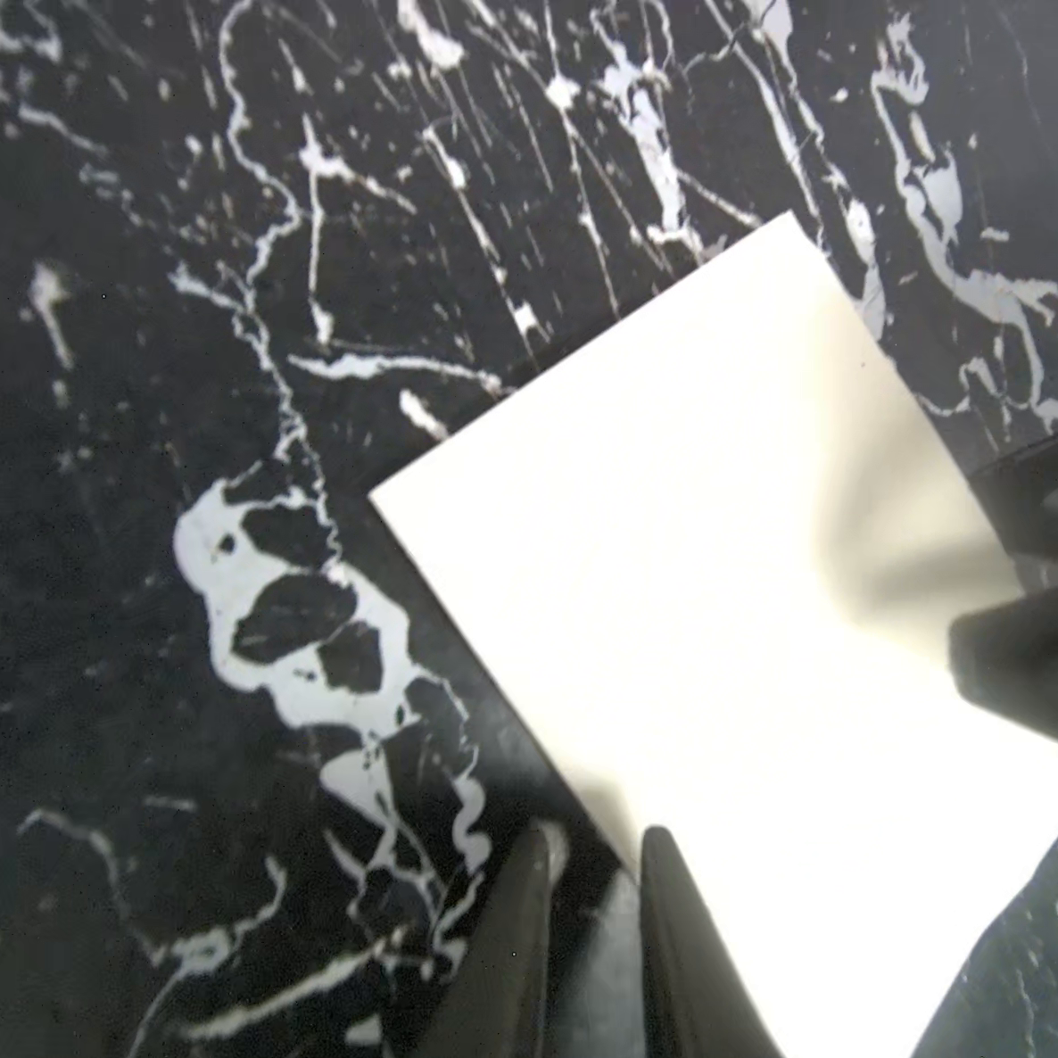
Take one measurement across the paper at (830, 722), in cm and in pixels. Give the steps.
Real size ~ 14.1 cm
Endpoints: (579, 352), (977, 937)
Apparent size = sqrt((977 - 579)**2 + (937 - 352)**2) = 708 px
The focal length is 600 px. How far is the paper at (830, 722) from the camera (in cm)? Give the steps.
Depth = focal length * real size / apparent size = 600 * 14.1 / 708 = 11.9 cm
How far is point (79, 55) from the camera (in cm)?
8.7
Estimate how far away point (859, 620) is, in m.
0.123
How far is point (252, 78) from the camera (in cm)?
9.4
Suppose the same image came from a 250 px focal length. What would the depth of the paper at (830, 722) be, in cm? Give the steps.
Depth = focal length * real size / apparent size = 250 * 14.1 / 708 = 5.0 cm
